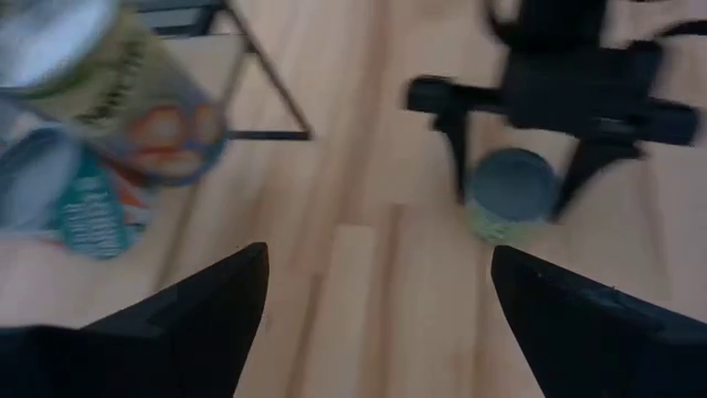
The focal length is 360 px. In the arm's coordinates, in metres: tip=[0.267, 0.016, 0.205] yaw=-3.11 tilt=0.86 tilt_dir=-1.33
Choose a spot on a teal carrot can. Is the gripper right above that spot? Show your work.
Teal carrot can: at (512, 181)
Going straight down, the gripper lands at: (430, 342)
Offset right in the image ≈ 0.076 m
Offset up in the image ≈ 0.108 m
Image right, in the arm's axes = (cos(yaw), sin(yaw)) = (cos(-3.11), sin(-3.11)) = (-1.000, -0.032)
Image up, in the arm's axes = (-sin(yaw), cos(yaw)) = (0.032, -1.000)
Move = offset right × image right + offset up × image up = 0.076 × (-1.000, -0.032) + 0.108 × (0.032, -1.000) = (-0.073, -0.110) m
Target = tip + move = (0.267, 0.016) + (-0.073, -0.110) = (0.194, -0.094) m
Distance to move = √((-0.073)² + (-0.110)²) = 0.132 m
Lined up (within 0.02 m)? 0.132 ≥ 0.02, so no
